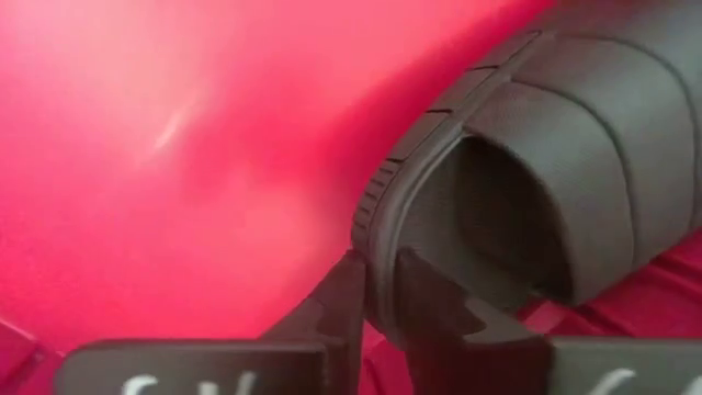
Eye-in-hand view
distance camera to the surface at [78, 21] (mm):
142
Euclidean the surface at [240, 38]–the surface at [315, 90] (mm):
40
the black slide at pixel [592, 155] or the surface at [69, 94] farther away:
surface at [69, 94]
